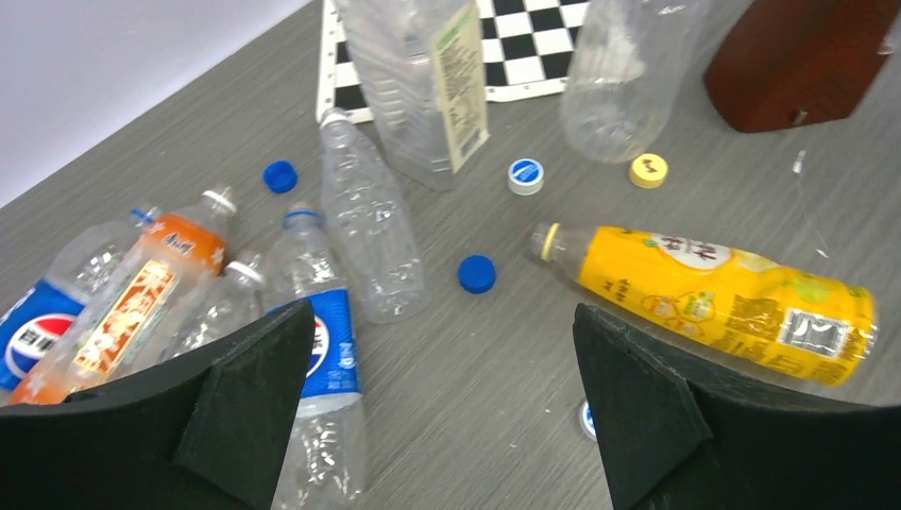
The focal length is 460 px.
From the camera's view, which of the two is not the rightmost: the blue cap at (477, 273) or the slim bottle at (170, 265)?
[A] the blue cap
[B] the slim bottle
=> [B]
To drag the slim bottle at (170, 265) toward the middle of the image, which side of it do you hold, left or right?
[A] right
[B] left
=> [A]
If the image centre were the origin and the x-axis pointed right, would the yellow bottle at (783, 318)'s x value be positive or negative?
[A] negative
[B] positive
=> [B]
